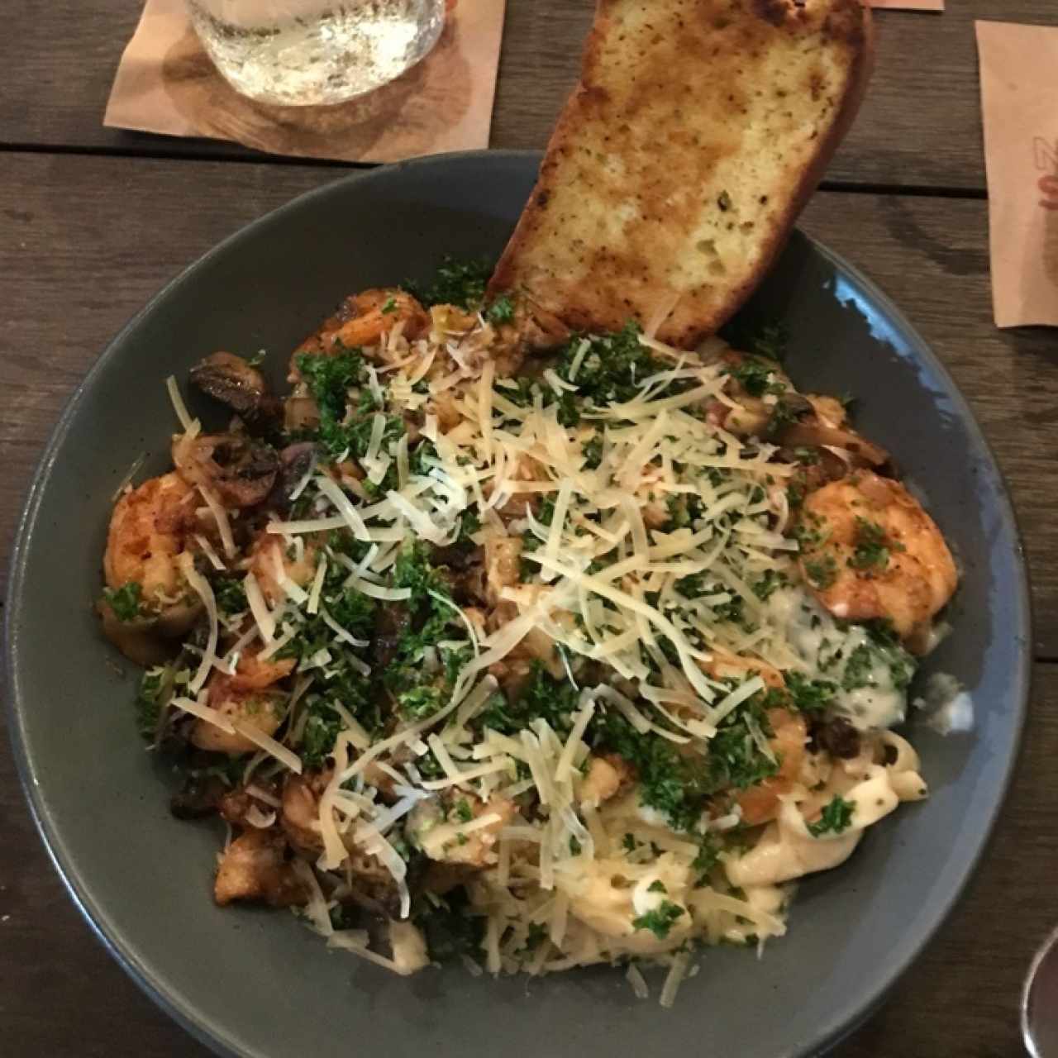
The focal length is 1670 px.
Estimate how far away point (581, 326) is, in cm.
48.6
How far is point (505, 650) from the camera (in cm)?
41.6
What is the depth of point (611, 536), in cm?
42.7
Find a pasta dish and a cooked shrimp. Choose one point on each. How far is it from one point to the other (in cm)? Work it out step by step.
Pasta dish: at (524, 631), depth ≈ 41.6 cm
Cooked shrimp: at (874, 554), depth ≈ 43.4 cm
Difference across the image ≈ 9.3 cm
Depth difference = 43.4 - 41.6 = 1.8 cm
Total distance = √(difference across the image² + depth difference²) = √(9.3² + 1.8²) = 9.5 cm
